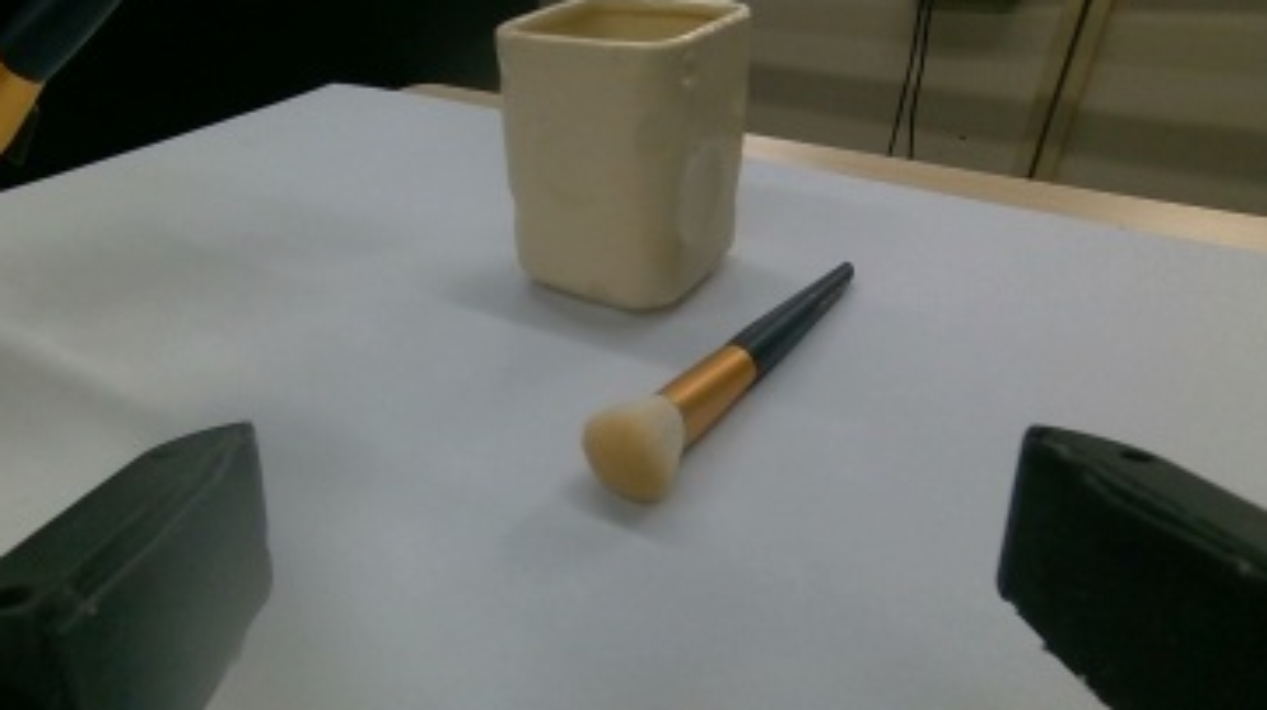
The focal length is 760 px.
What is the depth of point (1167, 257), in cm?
33.7
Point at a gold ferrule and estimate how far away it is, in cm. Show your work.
Location: (705, 389)
Edge pixels: (693, 365), (726, 410)
Size in pixels = sqrt((726 - 693)**2 + (410 - 365)**2) = 56 px
Real size ~ 1.9 cm
Distance from the camera = focal length * real size / size in pixels = 760 * 1.9 / 56 = 25.8 cm
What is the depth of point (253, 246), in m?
0.397
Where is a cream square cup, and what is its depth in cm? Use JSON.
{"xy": [621, 64], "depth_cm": 25.7}
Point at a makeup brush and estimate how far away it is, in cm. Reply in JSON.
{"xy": [649, 428], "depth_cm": 22.1}
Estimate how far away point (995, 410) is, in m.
0.257
